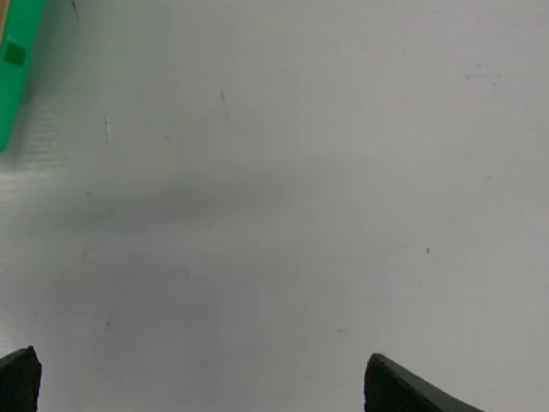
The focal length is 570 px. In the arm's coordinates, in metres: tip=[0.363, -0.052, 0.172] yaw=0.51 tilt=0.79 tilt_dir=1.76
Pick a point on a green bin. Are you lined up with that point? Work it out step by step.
Green bin: pixel (7, 122)
Spot straight below the gripper: (119, 284)
Offset right in the image ≈ -0.050 m
Offset up in the image ≈ 0.071 m
Image right, in the arm's axes = (cos(yaw), sin(yaw)) = (cos(0.51), sin(0.51)) = (0.873, 0.488)
Image up, in the arm's axes = (-sin(yaw), cos(yaw)) = (-0.488, 0.873)
Move = offset right × image right + offset up × image up = -0.050 × (0.873, 0.488) + 0.071 × (-0.488, 0.873) = (-0.078, 0.038) m
Target = tip + move = (0.363, -0.052) + (-0.078, 0.038) = (0.285, -0.014) m
Distance to move = √((-0.078)² + 0.038²) = 0.087 m
Lined up (within 0.02 m)? 0.087 ≥ 0.02, so no
